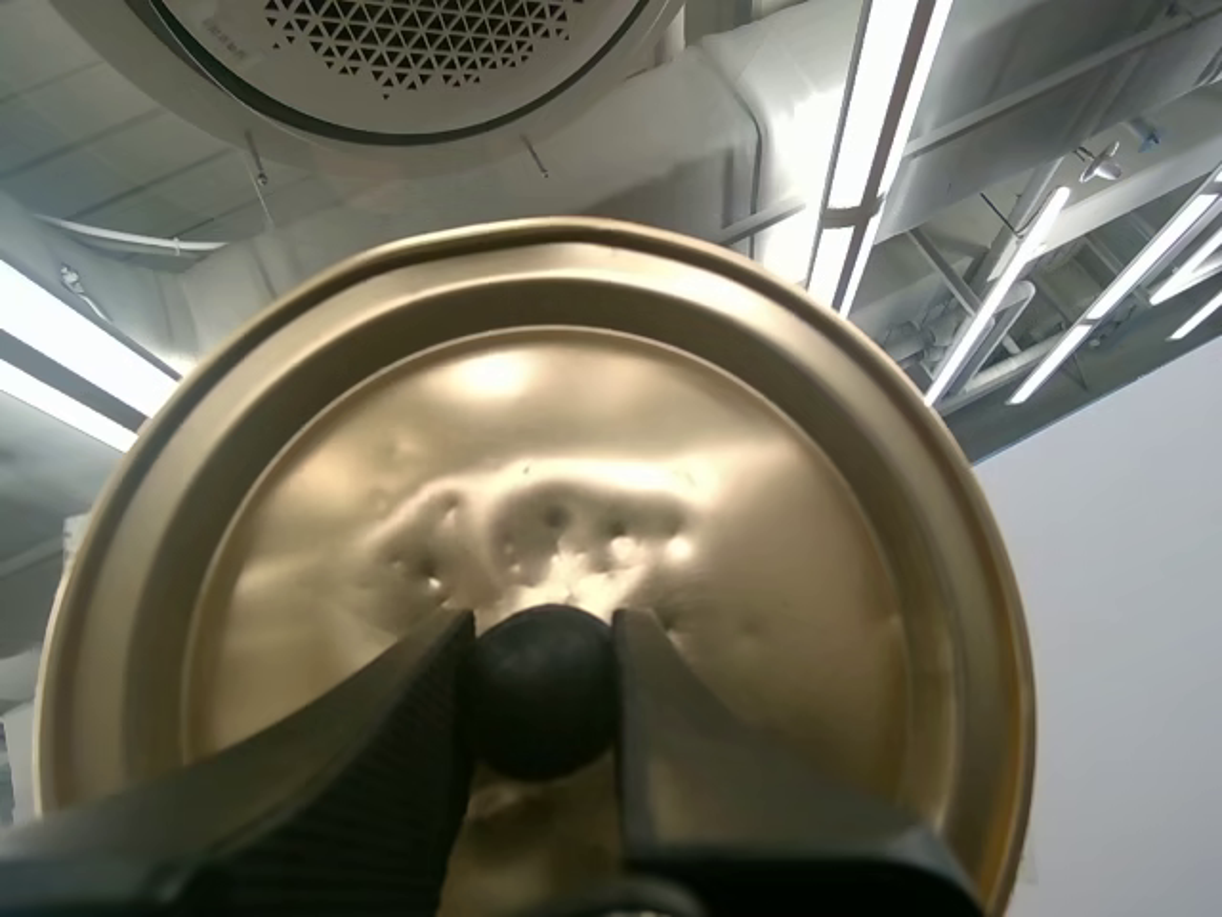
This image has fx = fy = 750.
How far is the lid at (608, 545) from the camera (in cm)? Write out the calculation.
True span ≈ 16.2 cm
Edge pixels: (108, 491), (1014, 589)
Span in pixels = √((1014 - 108)² + (589 - 491)²) = 911 px
Distance = focal length · true span / span in pixels = 750 · 16.2 / 911 = 13.3 cm
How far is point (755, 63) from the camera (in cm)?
171.5
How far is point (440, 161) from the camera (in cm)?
120.4
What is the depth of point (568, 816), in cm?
12.8
